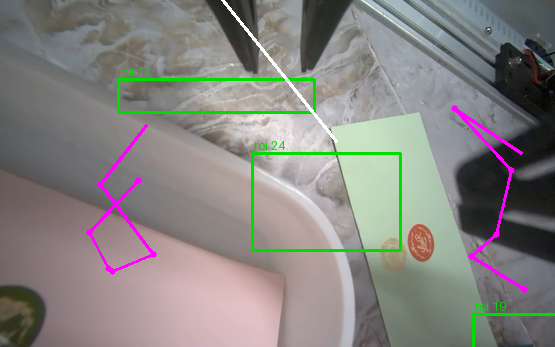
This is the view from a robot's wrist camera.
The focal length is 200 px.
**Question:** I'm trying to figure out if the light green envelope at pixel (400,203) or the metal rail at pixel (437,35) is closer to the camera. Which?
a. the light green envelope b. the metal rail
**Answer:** a

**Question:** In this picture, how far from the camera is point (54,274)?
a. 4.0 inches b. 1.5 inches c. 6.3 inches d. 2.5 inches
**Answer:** a

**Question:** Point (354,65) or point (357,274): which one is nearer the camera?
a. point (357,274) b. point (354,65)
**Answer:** a

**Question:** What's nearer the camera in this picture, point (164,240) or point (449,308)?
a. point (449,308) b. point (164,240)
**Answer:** b

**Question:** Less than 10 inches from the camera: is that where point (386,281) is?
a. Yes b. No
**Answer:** a

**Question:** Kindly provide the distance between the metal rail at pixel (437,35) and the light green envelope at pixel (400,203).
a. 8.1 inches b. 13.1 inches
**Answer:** a

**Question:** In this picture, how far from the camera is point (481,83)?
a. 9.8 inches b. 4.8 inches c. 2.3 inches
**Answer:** a

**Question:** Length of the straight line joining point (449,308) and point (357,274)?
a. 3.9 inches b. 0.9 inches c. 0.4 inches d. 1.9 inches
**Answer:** a

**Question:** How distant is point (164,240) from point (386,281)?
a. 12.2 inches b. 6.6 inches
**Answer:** b

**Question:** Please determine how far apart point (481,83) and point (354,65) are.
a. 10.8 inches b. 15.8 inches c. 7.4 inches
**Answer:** c

